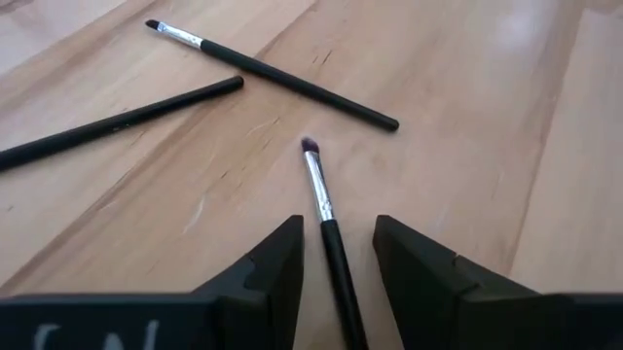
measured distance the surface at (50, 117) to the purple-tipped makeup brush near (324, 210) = 12 centimetres.
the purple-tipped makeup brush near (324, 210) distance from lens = 11 centimetres.
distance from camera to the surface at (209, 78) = 14 centimetres.
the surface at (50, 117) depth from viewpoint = 13 centimetres.
